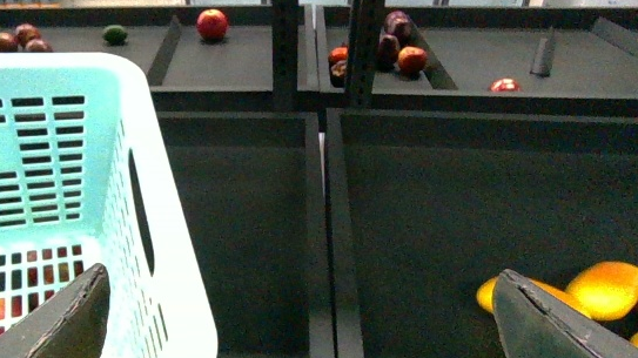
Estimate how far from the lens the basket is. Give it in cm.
Approx. 40.5 cm
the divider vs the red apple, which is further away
The red apple
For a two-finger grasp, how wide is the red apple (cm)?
Approx. 9.4 cm
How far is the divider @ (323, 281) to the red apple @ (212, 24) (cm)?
Approx. 103.0 cm
